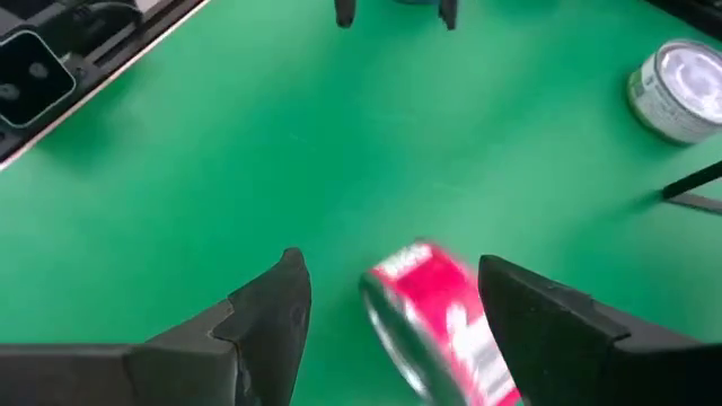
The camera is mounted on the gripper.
To be in line with the red-labelled tin @ 420,291, the fingertips should slide 0.012 meters to the right.
From the current fingertip position, the silver-topped can @ 675,84 is reached by moving 0.238 meters to the right, 0.045 meters up and 0.210 meters forward.
Along the tool axis, the red-labelled tin @ 420,291 sits beyond the tool tip by 0.034 meters.
